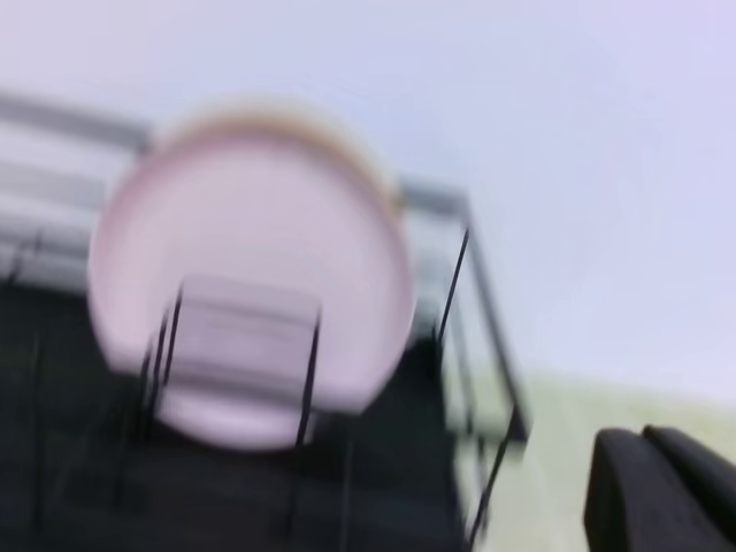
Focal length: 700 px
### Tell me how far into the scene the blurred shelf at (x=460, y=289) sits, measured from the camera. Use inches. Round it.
23 in.

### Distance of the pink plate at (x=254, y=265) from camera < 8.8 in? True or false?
false

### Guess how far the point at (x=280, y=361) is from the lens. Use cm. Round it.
Looks like 43 cm.

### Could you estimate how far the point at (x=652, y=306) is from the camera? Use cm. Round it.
59 cm from the camera.

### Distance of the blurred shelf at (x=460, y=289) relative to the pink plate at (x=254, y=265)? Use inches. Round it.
9 in or so.

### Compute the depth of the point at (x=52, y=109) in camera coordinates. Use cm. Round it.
It's roughly 54 cm from the lens.

